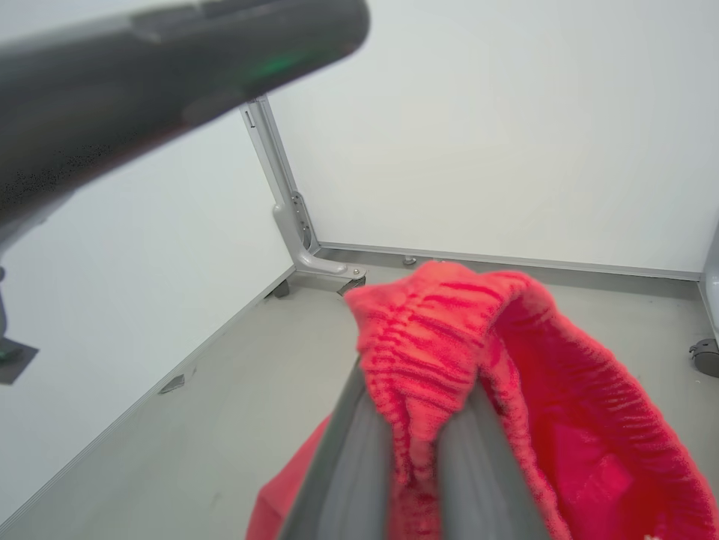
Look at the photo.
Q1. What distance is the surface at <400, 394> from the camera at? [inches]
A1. 2.8 inches

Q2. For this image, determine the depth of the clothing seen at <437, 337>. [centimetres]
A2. 7.3 centimetres

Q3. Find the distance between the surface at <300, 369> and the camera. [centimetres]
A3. 80.0 centimetres

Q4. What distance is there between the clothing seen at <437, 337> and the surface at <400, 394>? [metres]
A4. 0.013 metres

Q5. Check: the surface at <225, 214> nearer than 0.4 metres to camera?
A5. no

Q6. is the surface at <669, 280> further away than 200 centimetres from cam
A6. no

